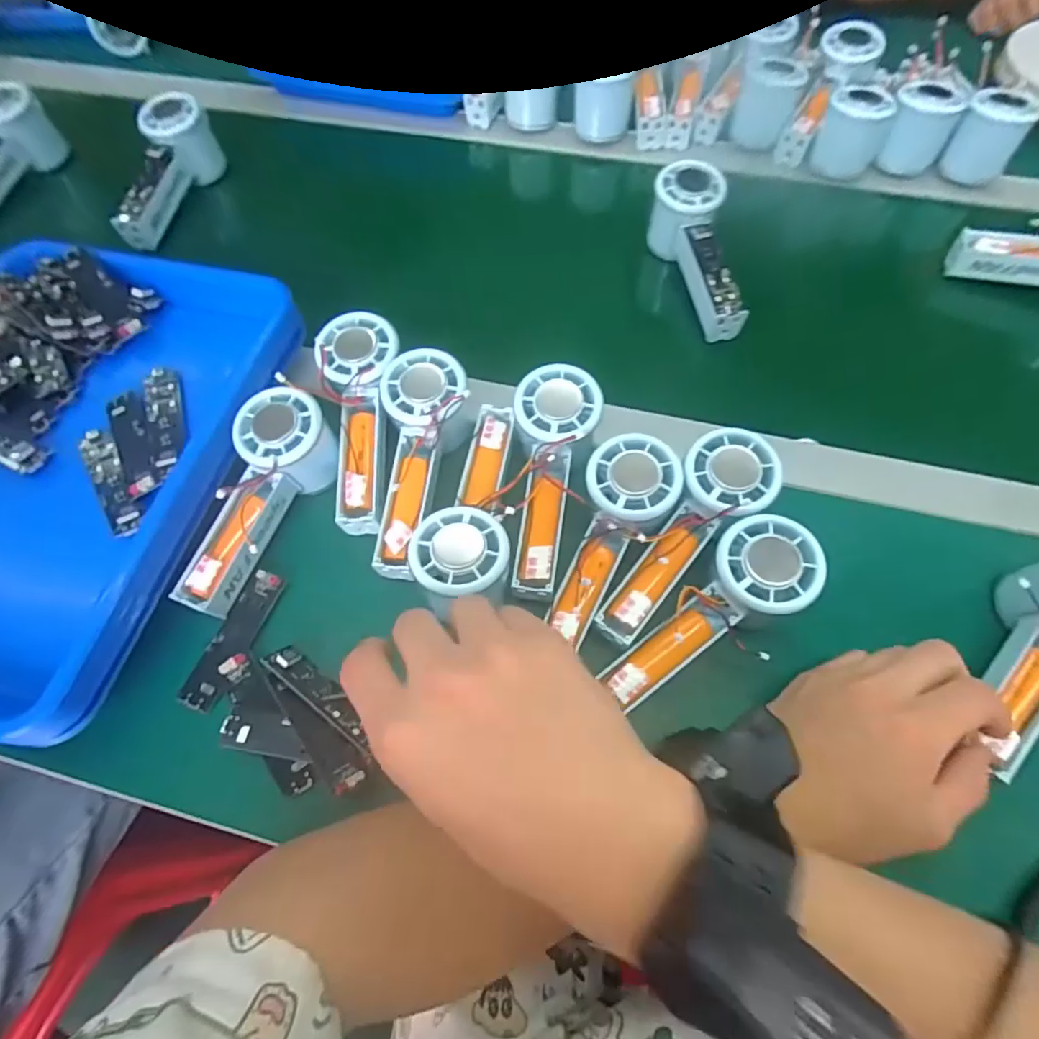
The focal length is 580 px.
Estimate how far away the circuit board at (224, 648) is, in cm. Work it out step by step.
Edge pixels: (275, 574), (191, 709)
Physical size: about 10.1 cm
Apparent size = sqrt((275 - 191)^2 + (709 - 574)^2) = 159 px
Distance from the camera = focal length * physical size / apparent size = 580 * 10.1 / 159 = 36.8 cm
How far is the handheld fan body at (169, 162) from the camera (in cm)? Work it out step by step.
Edge pixels: (191, 94), (153, 252)
Physical size: about 15.6 cm
Apparent size = sqrt((191 - 153)^2 + (252 - 94)^2) = 163 px
Distance from the camera = focal length * physical size / apparent size = 580 * 15.6 / 163 = 55.5 cm
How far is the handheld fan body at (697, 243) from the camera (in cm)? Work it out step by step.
Edge pixels: (680, 159), (711, 344)
Physical size: about 15.9 cm
Apparent size = sqrt((711 - 680)^2 + (344 - 159)^2) = 188 px
Distance from the camera = focal length * physical size / apparent size = 580 * 15.9 / 188 = 49.1 cm
